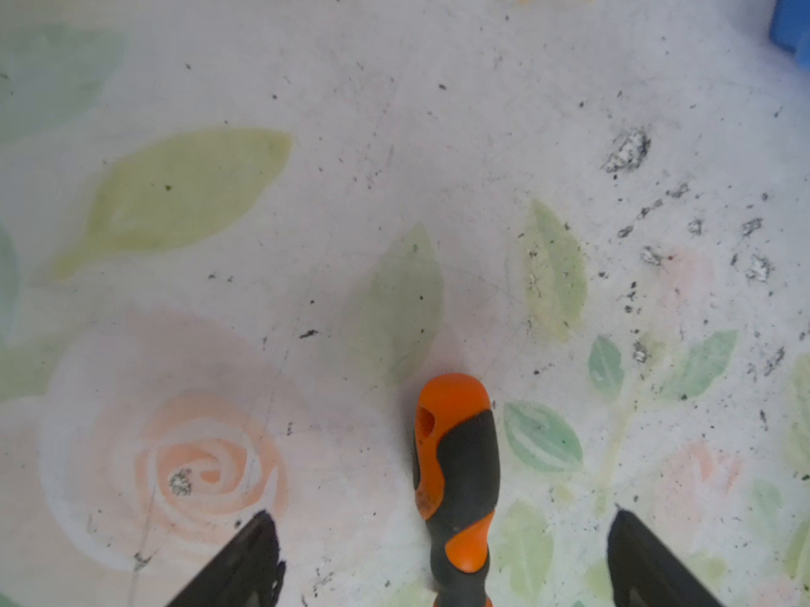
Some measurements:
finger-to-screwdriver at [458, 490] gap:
1 in
